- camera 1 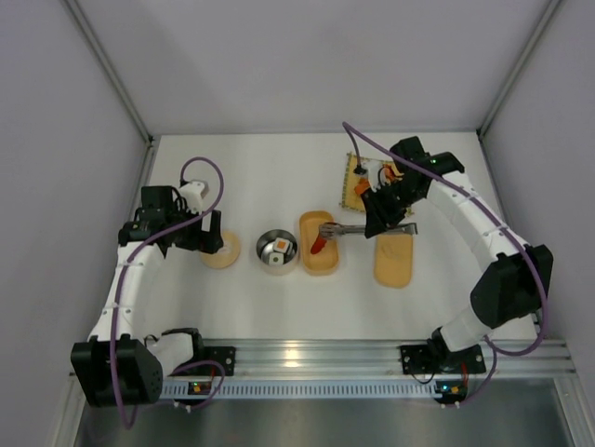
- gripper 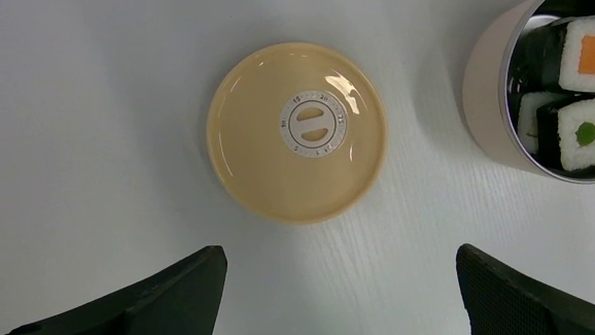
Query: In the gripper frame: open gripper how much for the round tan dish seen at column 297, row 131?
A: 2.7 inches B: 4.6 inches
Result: B
